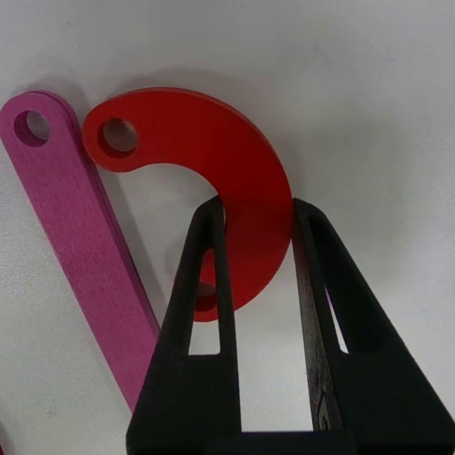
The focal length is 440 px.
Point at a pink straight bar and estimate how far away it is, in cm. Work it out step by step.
Location: (56, 168)
Edges: (58, 260), (120, 231)
Size in the image = sqrt((120 - 58)**2 + (260 - 231)**2) = 68 px
True size ~ 2.0 cm
Distance from the camera = focal length * true size / size in the image = 440 * 2.0 / 68 = 12.9 cm
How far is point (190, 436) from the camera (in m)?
0.066
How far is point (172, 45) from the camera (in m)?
0.111
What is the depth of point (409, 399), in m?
0.070
